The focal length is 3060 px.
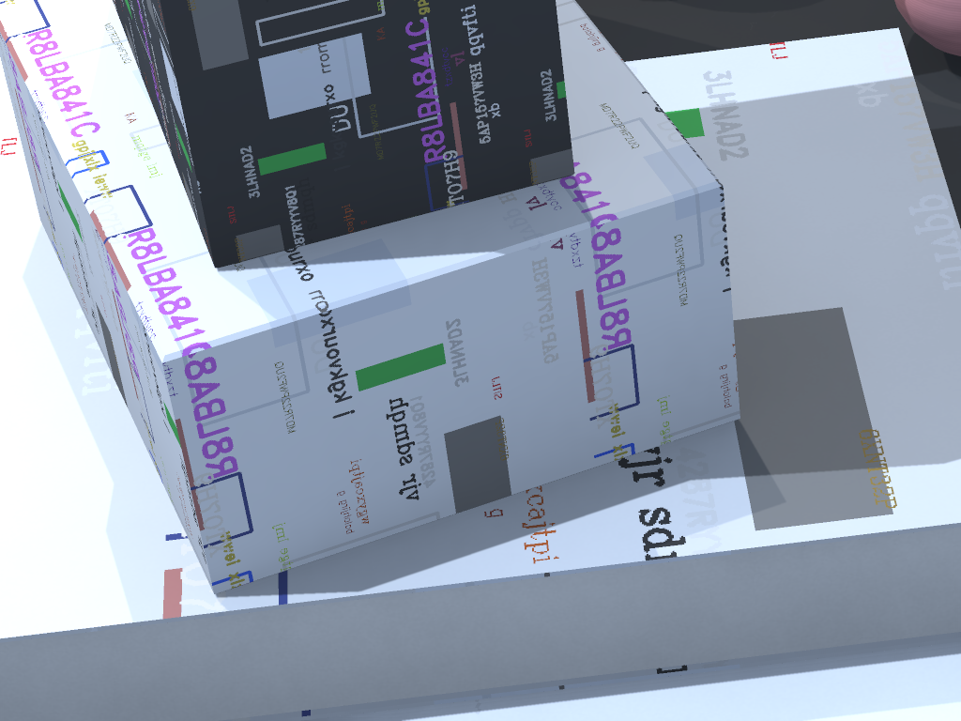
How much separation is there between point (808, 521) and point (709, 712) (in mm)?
40

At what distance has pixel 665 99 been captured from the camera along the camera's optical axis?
64.9 centimetres

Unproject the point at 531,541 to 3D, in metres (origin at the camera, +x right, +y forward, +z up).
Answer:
(0.009, 0.545, -0.032)

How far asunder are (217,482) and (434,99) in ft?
0.249

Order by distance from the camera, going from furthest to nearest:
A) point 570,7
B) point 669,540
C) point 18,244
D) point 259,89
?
point 18,244 > point 570,7 > point 669,540 > point 259,89

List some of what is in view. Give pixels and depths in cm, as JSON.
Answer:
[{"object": "box", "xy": [380, 321], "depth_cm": 52.1}]

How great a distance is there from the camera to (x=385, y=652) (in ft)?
1.805

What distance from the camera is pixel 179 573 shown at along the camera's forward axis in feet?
1.800

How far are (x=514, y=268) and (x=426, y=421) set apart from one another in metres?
0.033

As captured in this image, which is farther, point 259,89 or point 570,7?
point 570,7

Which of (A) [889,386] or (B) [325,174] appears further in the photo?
(A) [889,386]

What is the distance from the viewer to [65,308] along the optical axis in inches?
24.18

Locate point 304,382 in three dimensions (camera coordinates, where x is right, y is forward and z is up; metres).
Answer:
(-0.030, 0.522, -0.004)

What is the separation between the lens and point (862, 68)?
2.131ft

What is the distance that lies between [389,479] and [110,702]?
2.62 inches

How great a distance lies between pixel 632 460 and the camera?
0.559 m

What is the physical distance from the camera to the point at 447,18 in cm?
50.9

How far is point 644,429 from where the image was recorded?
55.7 centimetres
